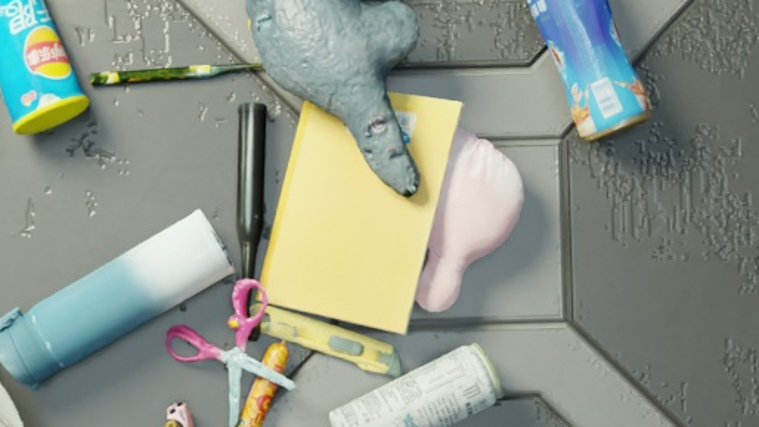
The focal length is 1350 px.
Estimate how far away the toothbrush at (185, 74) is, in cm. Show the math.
Opposite edges: (89, 80), (261, 66)
Actual span parallel to the image plane ≈ 15.5 cm
Apparent span = √((261 - 89)² + (80 - 66)²) = 173 px
Depth = focal length · actual span / apparent span = 1350 · 15.5 / 173 = 121.0 cm
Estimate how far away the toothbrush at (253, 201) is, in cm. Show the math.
Opposite edges: (253, 101), (248, 278)
Actual span parallel to the image plane ≈ 15.7 cm
Apparent span = √((253 - 248)² + (278 - 101)²) = 177 px
Depth = focal length · actual span / apparent span = 1350 · 15.7 / 177 = 119.7 cm
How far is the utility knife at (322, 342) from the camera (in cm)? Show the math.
Opposite edges: (263, 318), (402, 367)
Actual span parallel to the image plane ≈ 13.3 cm
Apparent span = √((402 - 263)² + (367 - 318)²) = 147 px
Depth = focal length · actual span / apparent span = 1350 · 13.3 / 147 = 122.1 cm
